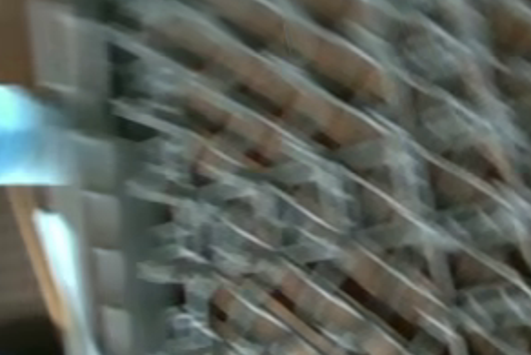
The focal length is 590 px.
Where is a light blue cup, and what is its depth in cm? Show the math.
Location: (0, 126)
Edge pixels: (4, 86), (4, 184)
Apparent size = 184 - 86 = 98 px
Actual size ≈ 7.4 cm
Distance = focal length · actual size / apparent size = 590 · 7.4 / 98 = 44.6 cm
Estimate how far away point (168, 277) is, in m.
0.445
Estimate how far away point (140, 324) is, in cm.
41.0
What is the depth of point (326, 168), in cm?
41.4
